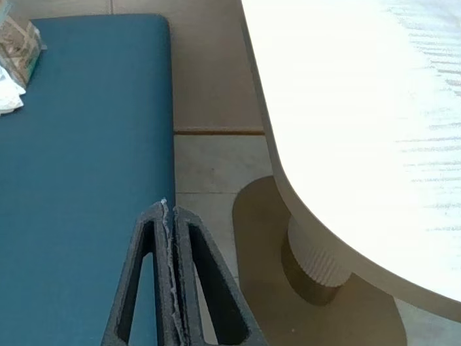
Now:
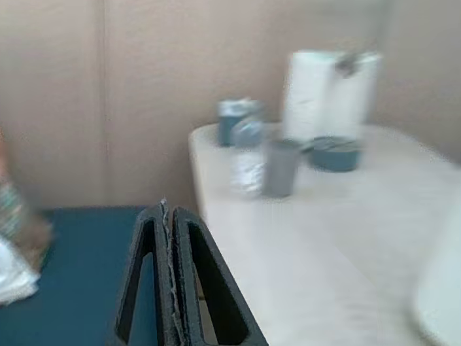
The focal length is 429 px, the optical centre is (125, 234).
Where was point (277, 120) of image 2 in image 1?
out of view
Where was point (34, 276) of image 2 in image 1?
[21, 86]
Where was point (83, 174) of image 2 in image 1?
out of view
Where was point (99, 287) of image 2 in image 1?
[100, 99]
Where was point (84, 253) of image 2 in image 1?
[81, 64]
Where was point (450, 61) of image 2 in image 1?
out of view
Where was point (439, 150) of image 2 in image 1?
out of view
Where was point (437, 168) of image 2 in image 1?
out of view
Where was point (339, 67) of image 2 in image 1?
out of view
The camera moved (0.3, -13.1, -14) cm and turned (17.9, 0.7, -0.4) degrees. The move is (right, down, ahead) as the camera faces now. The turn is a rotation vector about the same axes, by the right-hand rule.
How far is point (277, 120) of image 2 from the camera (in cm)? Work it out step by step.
Match in image 1: out of view, so can't triangulate
Depth by eye ≈ 137.5 cm
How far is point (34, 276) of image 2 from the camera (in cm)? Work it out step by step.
Match in image 1: (21, 86)
Lens distortion: small
Corrected for the turn = (21, 86) rotated by (-17.9, -0.7, 0.4) degrees = (22, 225)
Shift in y = 225 − 276 = -51 px
Pixels from centre = 225 − 234 = -9 px
Depth = (focal length × move down − pixels from centre × move ahead) ÷ shift = (429 × (-13.1) − (-9) × (-14)) ÷ (-51) = (-5619.9 − 126) ÷ (-51) = -5745.9 ÷ (-51) = 112.7 cm
